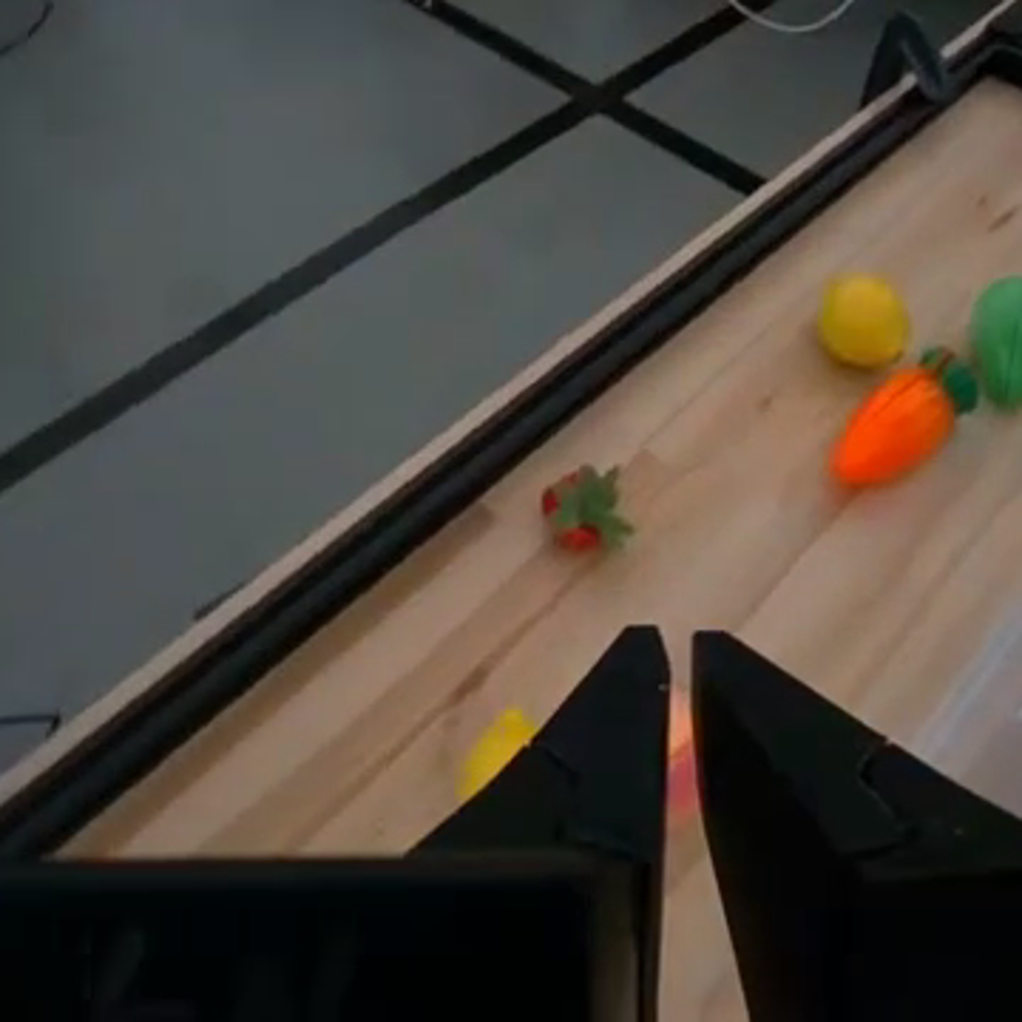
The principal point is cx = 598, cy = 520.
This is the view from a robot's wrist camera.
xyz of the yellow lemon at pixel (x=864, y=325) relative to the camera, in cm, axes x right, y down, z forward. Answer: (13.4, -9.8, 46.2)
